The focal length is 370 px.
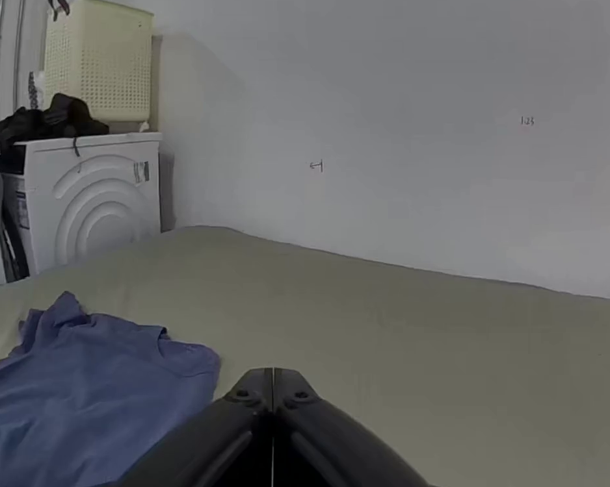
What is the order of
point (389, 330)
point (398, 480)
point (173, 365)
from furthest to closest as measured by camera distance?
point (389, 330) > point (173, 365) > point (398, 480)

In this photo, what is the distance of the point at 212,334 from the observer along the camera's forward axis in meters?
0.650

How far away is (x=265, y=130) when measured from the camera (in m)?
1.239

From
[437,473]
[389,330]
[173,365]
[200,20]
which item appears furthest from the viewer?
[200,20]

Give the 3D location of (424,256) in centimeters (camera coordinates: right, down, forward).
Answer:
(37.6, 4.6, 112.6)

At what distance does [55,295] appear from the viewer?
2.286 feet

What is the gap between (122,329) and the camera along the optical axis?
0.606 meters

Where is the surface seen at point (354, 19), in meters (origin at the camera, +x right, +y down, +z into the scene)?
(0.166, -0.702, 1.017)

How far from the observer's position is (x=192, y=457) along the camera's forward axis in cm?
6.7

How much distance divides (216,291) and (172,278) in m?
0.129

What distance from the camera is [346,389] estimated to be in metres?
0.531

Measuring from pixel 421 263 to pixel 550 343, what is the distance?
52.5 centimetres

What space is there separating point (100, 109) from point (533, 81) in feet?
4.579

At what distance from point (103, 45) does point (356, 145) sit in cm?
95.2

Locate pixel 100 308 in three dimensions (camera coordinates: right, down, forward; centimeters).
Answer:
(-41.6, 14.2, 67.7)

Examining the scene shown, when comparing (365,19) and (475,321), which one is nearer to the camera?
(475,321)

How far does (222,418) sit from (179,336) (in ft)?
1.965

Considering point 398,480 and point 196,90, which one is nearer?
point 398,480

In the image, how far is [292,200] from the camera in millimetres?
1262

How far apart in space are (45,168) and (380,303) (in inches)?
38.03

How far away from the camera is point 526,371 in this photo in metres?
0.566

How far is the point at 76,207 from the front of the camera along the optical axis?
3.244 ft

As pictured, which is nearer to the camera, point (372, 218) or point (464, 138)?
point (464, 138)
